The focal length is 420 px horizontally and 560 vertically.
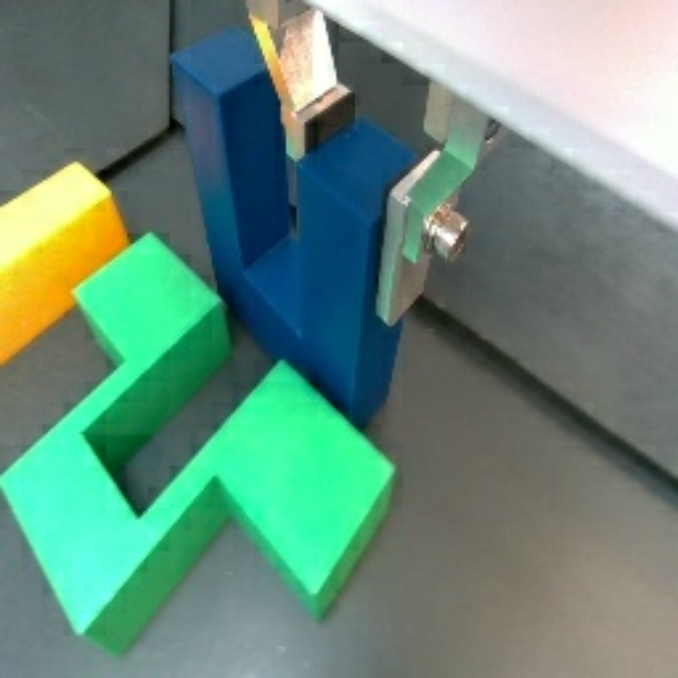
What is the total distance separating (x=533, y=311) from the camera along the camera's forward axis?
0.660 ft

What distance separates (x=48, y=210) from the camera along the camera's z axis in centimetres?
21.9

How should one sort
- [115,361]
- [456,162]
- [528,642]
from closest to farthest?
[456,162], [528,642], [115,361]

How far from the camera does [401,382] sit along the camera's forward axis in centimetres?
21.1

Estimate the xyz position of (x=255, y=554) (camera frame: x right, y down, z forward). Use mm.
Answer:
(-31, 65, 169)

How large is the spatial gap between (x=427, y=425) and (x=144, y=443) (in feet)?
0.439

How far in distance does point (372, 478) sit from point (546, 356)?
0.104m

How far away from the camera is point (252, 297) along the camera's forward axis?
0.210 metres

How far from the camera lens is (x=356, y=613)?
0.521ft

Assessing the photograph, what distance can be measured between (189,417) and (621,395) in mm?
200

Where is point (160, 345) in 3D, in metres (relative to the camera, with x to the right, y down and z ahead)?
(-0.076, 0.001, 0.184)

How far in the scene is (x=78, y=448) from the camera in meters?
0.159

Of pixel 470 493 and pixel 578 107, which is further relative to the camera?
pixel 470 493

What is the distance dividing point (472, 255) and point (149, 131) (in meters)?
0.246

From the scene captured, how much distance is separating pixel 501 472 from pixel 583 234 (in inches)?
3.62

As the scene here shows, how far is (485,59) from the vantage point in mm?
69

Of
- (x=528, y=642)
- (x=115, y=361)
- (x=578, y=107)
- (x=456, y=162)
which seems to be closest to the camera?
(x=578, y=107)

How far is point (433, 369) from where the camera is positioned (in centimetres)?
21.5

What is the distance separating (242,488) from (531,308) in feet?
0.489

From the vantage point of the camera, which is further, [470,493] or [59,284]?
[59,284]

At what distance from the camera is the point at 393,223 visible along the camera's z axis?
0.401 feet

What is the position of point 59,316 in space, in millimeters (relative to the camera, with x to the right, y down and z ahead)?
(-153, -11, 232)

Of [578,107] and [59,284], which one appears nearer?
[578,107]
